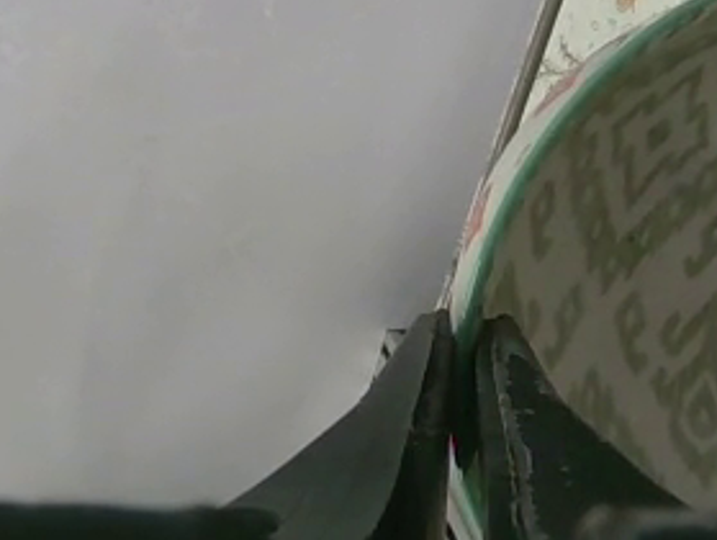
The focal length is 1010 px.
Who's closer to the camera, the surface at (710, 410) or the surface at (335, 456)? the surface at (335, 456)
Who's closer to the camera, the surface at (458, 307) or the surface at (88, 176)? the surface at (458, 307)
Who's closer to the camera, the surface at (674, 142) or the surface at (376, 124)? the surface at (674, 142)
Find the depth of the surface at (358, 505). 8.1 centimetres
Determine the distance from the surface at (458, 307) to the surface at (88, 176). 55.0 centimetres
